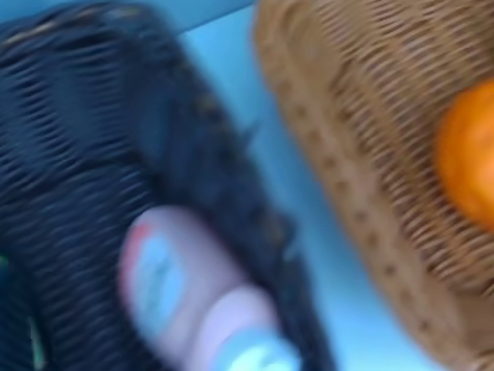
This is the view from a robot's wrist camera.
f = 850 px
Input: Straight-line distance, gripper fingertips to the spray bottle @ (200,308) in cm?
Output: Approximately 18.6 cm.
